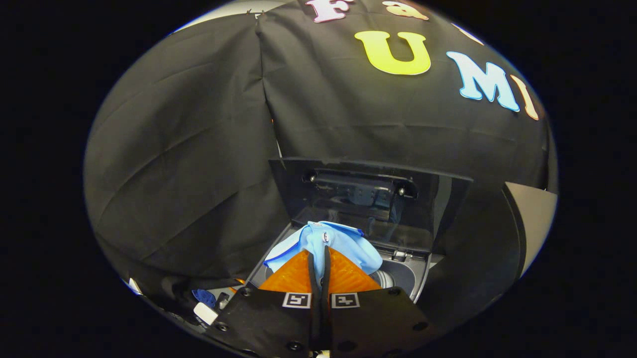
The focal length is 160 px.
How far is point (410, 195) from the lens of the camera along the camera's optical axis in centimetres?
22.6

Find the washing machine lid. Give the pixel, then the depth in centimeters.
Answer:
(423, 209), 22.7 centimeters

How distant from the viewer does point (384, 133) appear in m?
0.651

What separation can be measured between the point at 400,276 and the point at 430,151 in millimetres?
612

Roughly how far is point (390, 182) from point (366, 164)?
47 millimetres

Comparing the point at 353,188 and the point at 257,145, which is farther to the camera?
the point at 257,145

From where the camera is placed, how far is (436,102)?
0.466 m

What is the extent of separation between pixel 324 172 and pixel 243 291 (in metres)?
0.236

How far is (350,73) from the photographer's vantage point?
526 mm

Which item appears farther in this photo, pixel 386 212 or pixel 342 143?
pixel 342 143

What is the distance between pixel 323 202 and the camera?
323mm

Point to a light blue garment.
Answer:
(327, 240)

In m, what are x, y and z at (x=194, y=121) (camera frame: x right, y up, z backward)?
(-0.521, 0.297, -0.449)

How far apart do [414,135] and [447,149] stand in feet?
0.573

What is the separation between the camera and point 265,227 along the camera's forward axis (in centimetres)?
83.0

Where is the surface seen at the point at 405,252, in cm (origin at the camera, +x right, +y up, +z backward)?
(17.1, -15.8, -28.0)

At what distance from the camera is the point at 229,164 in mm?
623

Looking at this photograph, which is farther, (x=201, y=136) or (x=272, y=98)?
(x=272, y=98)

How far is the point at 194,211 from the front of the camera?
550mm
